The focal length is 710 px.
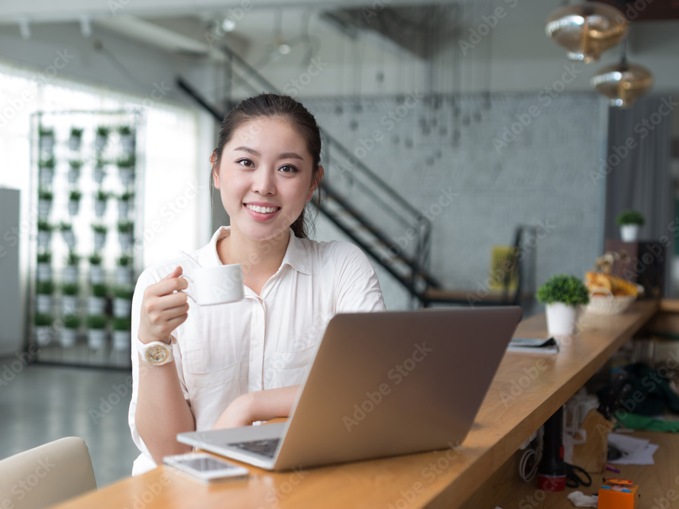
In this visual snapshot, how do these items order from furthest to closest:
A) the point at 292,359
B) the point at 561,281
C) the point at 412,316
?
the point at 561,281 → the point at 292,359 → the point at 412,316

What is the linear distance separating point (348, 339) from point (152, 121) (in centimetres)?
917

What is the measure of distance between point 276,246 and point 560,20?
2.31 metres

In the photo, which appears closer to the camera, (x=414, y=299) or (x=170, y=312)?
(x=170, y=312)

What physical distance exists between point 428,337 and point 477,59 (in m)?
9.11

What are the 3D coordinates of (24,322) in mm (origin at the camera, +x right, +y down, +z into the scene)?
(-3425, 738, 7679)

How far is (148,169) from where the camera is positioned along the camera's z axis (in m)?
9.33

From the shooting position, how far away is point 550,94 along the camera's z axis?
30.1 feet

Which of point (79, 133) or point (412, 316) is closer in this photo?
point (412, 316)

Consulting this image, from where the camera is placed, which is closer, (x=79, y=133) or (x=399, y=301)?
(x=79, y=133)

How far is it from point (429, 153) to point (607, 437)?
25.5 feet

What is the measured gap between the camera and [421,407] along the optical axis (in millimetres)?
1000

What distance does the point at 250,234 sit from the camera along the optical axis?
1.51m

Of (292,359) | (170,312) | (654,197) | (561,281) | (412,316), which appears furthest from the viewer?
(654,197)

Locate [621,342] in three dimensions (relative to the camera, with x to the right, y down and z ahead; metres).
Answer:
(1.03, 0.32, 2.63)

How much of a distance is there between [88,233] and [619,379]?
7.55 meters

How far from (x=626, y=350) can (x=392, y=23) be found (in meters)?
5.95

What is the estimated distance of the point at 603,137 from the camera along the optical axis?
8.98 m

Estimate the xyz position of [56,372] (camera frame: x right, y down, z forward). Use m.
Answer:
(-2.63, 1.09, 6.57)

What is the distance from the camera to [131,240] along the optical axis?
254 inches

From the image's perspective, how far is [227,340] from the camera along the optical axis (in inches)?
60.6

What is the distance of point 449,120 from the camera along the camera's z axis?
9.59 m

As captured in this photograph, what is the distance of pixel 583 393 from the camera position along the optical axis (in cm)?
246
